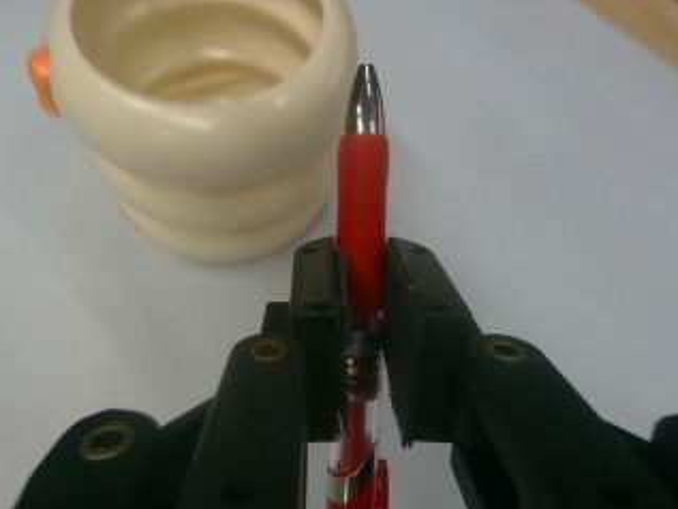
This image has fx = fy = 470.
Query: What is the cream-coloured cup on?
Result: A whitish flat surface
Query: Is it point (632, 45) or point (497, 174) that's farther from the camera? Answer in a sentence.
Result: That's point (632, 45).
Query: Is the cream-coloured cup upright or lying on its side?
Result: Upright
Query: How much farther away does point (270, 35) sit than the cup at (193, 116)? Roughly is fine. Answer in a sentence.
Result: My estimate is 7 centimetres.
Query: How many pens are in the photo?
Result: There is one pen.
